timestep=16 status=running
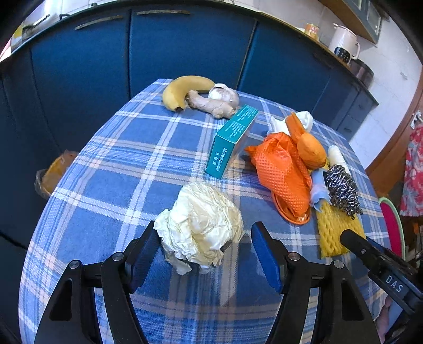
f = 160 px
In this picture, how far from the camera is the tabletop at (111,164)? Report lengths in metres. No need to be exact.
About 0.15 meters.
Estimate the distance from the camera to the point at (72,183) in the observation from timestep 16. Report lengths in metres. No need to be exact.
Somewhere near 0.13 meters.
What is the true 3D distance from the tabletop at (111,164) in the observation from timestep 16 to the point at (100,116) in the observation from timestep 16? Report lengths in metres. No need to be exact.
Straight line: 0.47 meters.
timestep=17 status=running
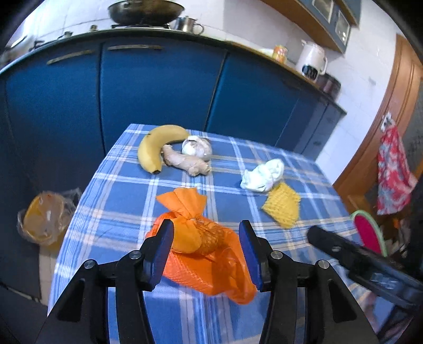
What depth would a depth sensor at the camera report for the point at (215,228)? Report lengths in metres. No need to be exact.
Estimated at 0.14 meters.
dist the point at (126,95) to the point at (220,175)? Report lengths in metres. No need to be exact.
About 0.37 meters.
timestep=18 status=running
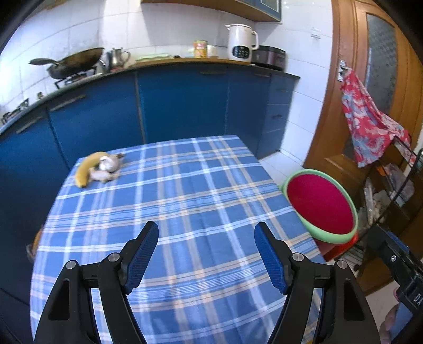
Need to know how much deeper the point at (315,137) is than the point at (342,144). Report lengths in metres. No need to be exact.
Around 0.18 meters, I think.
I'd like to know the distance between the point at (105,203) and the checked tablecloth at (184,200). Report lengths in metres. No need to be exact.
Best guess: 0.17 meters.
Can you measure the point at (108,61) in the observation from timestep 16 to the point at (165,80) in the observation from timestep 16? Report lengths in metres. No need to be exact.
I get 0.23 meters.
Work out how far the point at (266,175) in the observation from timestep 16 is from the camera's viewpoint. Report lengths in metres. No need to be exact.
0.15 meters.
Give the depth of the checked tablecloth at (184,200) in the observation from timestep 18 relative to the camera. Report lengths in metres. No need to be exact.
The checked tablecloth at (184,200) in the observation from timestep 18 sits about 0.31 meters away.
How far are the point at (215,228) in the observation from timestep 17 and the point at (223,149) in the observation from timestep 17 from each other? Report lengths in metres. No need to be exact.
Roughly 0.23 meters.
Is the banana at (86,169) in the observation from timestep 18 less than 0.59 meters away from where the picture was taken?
yep
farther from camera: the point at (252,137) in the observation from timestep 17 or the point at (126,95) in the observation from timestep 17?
It's the point at (252,137) in the observation from timestep 17.
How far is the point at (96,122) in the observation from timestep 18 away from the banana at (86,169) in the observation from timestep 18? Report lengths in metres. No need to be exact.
0.28 meters or so.
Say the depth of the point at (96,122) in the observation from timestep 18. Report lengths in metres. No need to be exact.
Estimated at 0.50 meters.
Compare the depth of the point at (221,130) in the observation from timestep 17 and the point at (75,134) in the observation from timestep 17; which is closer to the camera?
It looks like the point at (75,134) in the observation from timestep 17 is nearer.
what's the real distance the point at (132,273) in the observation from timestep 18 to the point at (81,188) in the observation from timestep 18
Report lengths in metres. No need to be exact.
Straight line: 0.38 meters.
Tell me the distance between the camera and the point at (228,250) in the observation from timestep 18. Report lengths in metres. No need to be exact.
About 0.23 meters from the camera.
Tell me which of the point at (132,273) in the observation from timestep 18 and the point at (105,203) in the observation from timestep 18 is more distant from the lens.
It's the point at (105,203) in the observation from timestep 18.
